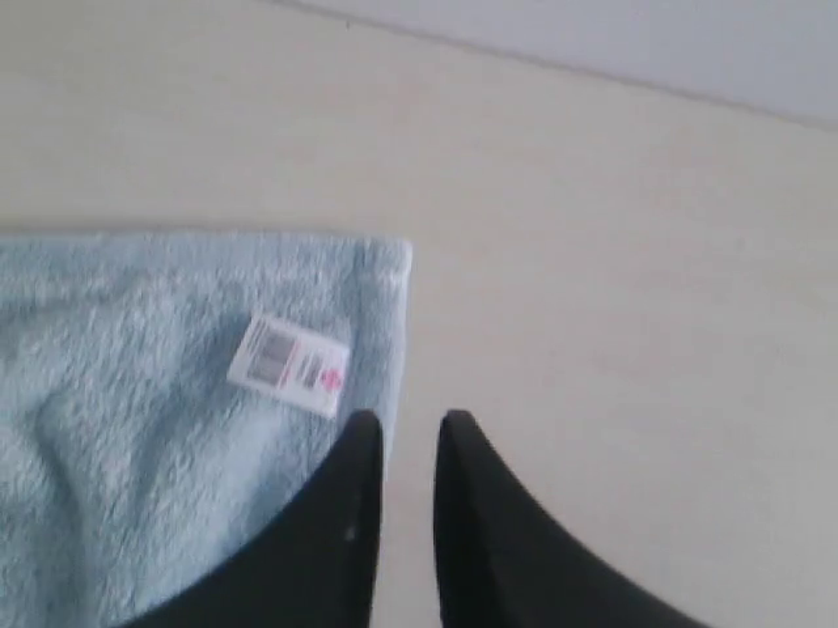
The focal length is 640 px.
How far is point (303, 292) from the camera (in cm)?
27.6
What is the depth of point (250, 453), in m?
0.254
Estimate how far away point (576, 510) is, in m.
0.274
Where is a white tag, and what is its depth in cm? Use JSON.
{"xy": [283, 360], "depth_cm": 26.5}
